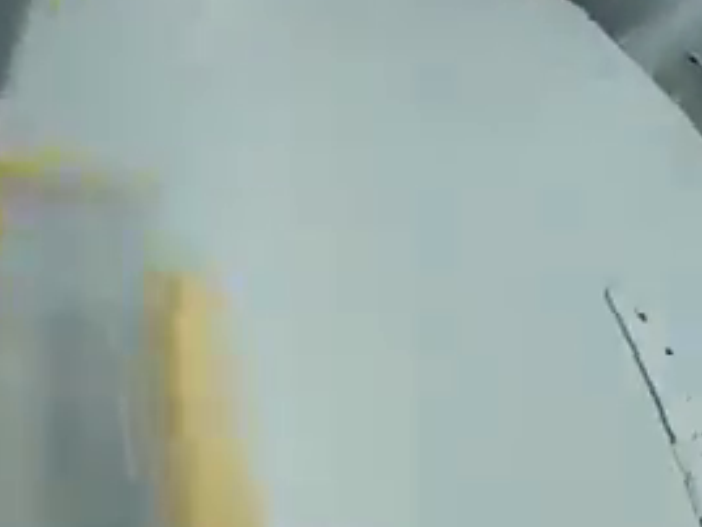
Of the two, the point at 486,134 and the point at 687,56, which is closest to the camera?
The point at 486,134.
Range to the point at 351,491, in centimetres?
20.8 cm.
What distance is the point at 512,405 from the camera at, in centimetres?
26.9 cm.
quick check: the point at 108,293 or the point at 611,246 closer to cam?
The point at 108,293.
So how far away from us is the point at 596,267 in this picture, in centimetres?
39.0 cm.
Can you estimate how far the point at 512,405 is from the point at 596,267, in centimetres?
17.4 cm.
